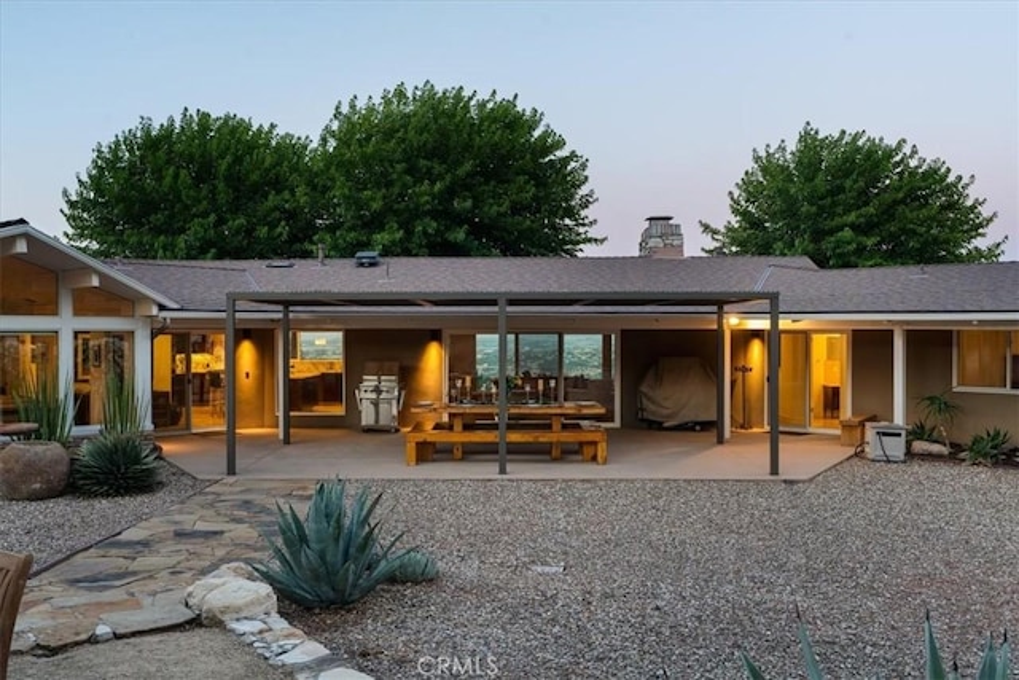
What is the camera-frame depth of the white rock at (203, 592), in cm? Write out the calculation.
Opposite edges: (229, 576), (194, 612)
Actual size across the line of sight ≈ 31.0 cm
Size in pixels = √((229 - 194)² + (612 - 576)²) = 50 px
Focal length ≈ 810 px
Depth = focal length · actual size / size in pixels = 810 · 31.0 / 50 = 502.2 cm
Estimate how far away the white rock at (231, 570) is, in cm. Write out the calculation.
Opposite edges: (206, 574), (259, 577)
Actual size across the line of sight ≈ 38.0 cm
Size in pixels = √((259 - 206)² + (577 - 574)²) = 53 px
Depth = focal length · actual size / size in pixels = 810 · 38.0 / 53 = 580.8 cm
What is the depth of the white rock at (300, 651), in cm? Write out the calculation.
Opposite edges: (278, 663), (322, 645)
Actual size across the line of sight ≈ 25.2 cm
Size in pixels = √((322 - 278)² + (663 - 645)²) = 48 px
Depth = focal length · actual size / size in pixels = 810 · 25.2 / 48 = 425.2 cm
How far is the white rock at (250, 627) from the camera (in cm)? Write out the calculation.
Opposite edges: (226, 628), (268, 626)
Actual size across the line of sight ≈ 24.0 cm
Size in pixels = √((268 - 226)² + (628 - 626)²) = 42 px
Depth = focal length · actual size / size in pixels = 810 · 24.0 / 42 = 462.9 cm
